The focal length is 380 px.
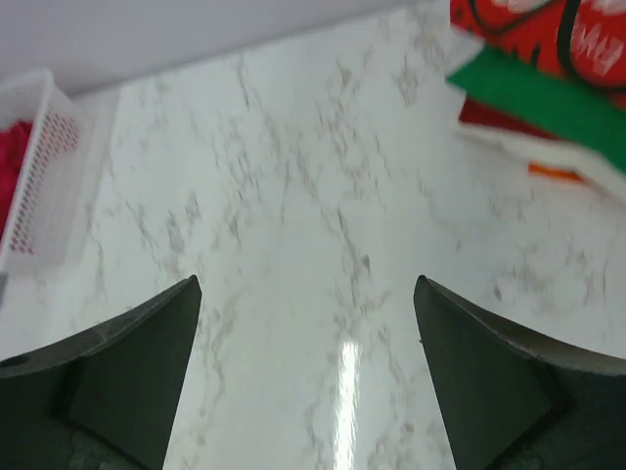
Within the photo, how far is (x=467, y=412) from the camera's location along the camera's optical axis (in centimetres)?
10.3

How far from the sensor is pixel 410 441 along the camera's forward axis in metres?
0.350

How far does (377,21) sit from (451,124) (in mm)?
181

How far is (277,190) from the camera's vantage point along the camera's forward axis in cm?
48.2

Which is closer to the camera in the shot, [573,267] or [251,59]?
[573,267]

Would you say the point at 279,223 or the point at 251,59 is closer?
the point at 279,223

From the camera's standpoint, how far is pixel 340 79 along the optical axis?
1.573ft

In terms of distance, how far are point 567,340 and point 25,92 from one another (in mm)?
877

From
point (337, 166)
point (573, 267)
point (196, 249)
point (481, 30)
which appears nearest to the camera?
point (481, 30)

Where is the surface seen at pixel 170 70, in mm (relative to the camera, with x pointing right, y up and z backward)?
(-236, 276, -637)

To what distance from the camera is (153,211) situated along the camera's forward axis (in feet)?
1.884

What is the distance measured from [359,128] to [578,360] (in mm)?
408

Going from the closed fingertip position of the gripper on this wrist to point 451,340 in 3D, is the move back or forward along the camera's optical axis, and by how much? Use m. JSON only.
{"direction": "back", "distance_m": 0.036}

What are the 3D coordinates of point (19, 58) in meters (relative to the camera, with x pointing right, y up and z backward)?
(-0.507, 0.308, -0.657)

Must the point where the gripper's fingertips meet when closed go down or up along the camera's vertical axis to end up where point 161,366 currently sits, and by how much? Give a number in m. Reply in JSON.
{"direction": "down", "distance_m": 0.018}

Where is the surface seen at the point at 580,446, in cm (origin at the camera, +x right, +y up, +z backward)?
(4.4, -3.4, -6.2)

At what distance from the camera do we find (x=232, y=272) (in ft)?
1.586

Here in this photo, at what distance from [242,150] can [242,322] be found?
9.09 inches

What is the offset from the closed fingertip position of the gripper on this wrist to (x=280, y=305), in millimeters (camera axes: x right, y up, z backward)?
(-34, -60, -294)

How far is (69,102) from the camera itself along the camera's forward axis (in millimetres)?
644

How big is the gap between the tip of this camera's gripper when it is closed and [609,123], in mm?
223

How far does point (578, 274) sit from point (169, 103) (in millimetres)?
599

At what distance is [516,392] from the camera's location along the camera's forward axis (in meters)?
0.077

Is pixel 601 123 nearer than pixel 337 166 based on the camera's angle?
Yes

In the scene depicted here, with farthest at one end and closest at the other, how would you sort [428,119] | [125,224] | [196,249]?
[125,224] > [196,249] > [428,119]

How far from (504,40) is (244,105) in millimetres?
358

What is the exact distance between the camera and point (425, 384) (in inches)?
14.01
